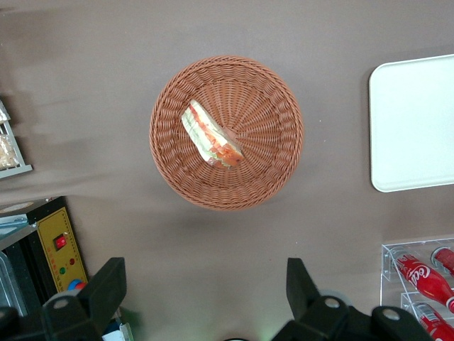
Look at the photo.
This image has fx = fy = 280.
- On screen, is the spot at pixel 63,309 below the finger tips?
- yes
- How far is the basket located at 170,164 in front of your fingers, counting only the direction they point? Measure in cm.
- 39.9 cm
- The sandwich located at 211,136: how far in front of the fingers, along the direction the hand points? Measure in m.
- 0.357 m
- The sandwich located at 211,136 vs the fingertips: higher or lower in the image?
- higher
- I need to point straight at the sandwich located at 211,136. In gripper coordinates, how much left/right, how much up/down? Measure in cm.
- 1.7 cm left, then 6.4 cm up
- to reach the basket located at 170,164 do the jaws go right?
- no
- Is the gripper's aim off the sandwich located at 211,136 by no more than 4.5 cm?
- no
